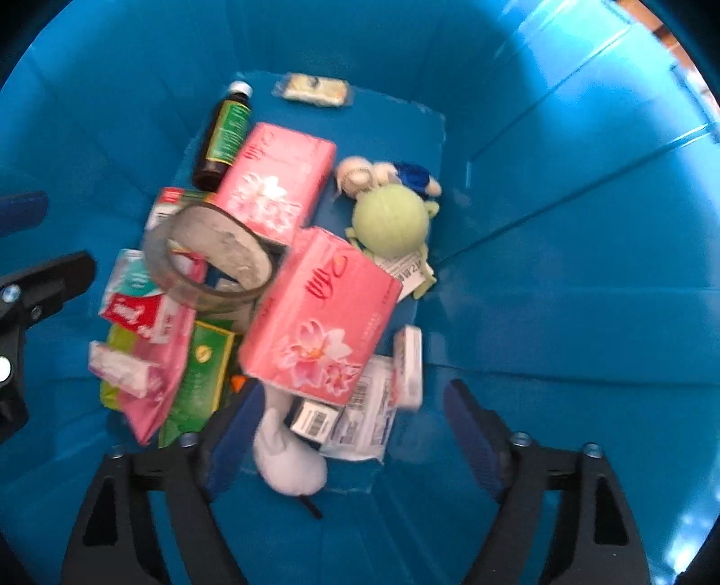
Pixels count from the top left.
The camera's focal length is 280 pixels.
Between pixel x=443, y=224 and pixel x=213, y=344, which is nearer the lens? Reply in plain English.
Of pixel x=213, y=344 and pixel x=443, y=224, the camera is closer to pixel x=213, y=344.
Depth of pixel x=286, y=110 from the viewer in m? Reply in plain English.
Pixel x=286, y=110 has a depth from the camera of 0.282 metres.
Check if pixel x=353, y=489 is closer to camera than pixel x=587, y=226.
No
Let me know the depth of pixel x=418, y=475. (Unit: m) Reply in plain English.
As far as I can tell, pixel x=418, y=475 is 0.199 metres from the camera.
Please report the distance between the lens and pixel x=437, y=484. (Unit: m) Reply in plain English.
From where the picture was taken, pixel x=437, y=484 is about 0.174 metres away.
